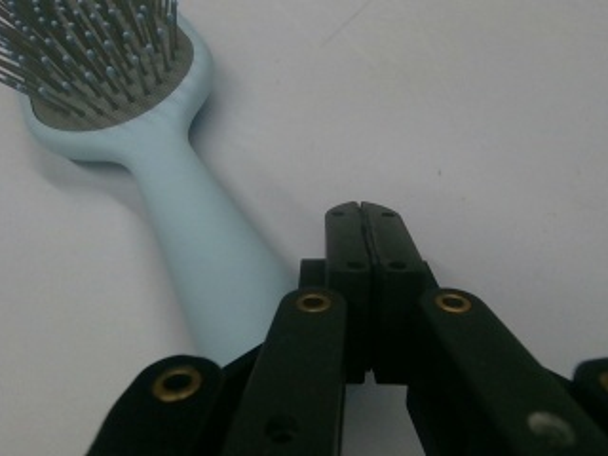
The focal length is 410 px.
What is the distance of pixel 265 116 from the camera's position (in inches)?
6.29

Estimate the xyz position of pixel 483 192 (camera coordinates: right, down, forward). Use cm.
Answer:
(5.9, -1.1, 13.1)

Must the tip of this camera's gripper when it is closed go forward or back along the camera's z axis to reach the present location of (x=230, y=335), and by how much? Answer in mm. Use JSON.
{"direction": "back", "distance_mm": 22}

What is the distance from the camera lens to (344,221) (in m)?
0.097

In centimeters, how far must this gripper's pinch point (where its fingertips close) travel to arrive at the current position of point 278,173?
4.7

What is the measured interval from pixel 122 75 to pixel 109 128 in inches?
0.72

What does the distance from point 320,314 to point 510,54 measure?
15.7 cm

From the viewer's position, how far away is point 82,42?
120 mm

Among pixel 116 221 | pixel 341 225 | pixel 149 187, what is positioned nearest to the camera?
pixel 341 225

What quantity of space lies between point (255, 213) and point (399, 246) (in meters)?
0.063

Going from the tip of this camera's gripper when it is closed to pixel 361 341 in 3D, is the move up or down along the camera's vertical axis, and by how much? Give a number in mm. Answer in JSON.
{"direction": "down", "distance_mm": 18}

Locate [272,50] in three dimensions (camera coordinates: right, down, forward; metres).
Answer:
(-0.014, -0.079, 0.183)

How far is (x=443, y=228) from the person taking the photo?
12.5 cm

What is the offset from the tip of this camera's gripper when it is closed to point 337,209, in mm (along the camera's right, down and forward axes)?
(-5, -8, -5)

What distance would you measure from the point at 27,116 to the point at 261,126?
0.260 feet

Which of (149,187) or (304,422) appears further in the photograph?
(149,187)

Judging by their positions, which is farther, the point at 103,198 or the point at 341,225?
the point at 103,198

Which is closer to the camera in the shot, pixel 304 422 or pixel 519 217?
pixel 304 422

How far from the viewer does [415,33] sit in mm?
180

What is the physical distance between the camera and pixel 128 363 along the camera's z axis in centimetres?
11.6

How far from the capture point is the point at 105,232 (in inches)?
5.52

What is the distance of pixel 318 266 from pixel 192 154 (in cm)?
6.3

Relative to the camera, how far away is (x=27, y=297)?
12.9 centimetres

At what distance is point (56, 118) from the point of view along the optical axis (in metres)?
0.140

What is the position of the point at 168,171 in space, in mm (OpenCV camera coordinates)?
(-38, -16, 117)

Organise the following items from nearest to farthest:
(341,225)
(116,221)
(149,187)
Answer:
(341,225), (149,187), (116,221)

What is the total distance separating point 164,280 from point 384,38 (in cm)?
13.8
